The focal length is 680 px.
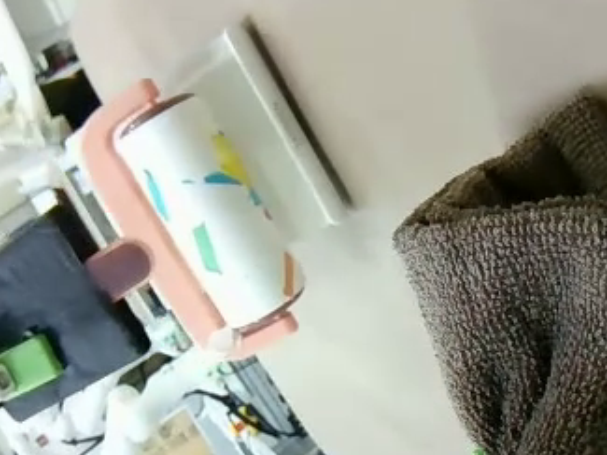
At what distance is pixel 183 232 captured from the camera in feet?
0.981

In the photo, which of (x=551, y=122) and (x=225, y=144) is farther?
(x=225, y=144)

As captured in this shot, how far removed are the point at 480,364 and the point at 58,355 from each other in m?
0.244

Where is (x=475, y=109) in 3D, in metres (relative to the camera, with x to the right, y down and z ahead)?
(0.053, -0.038, 0.207)

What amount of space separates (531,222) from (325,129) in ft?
0.644

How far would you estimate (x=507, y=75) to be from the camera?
7.31 inches

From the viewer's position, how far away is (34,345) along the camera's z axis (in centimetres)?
30.7

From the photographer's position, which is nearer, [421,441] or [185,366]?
[421,441]

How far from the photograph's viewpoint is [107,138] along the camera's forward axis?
0.978 feet

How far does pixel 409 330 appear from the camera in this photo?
1.150 ft

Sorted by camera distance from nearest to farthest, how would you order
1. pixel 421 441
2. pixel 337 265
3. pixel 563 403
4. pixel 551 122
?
pixel 563 403
pixel 551 122
pixel 337 265
pixel 421 441

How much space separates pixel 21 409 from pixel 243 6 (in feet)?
0.732

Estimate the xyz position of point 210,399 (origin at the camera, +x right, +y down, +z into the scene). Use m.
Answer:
(-0.390, 0.693, 2.696)

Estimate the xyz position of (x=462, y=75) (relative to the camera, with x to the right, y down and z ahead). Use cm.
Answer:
(4.8, -4.8, 20.3)

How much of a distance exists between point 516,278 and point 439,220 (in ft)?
0.065

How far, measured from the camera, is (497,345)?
12.3 centimetres

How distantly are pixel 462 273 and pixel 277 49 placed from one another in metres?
0.203

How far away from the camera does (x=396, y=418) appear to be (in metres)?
0.460

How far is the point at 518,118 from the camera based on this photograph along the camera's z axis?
0.626ft

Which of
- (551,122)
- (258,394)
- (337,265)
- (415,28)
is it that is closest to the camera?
(551,122)

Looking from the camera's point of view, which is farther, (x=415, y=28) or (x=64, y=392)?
(x=64, y=392)

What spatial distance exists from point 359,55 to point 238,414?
216.5cm

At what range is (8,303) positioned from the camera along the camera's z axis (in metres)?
0.308
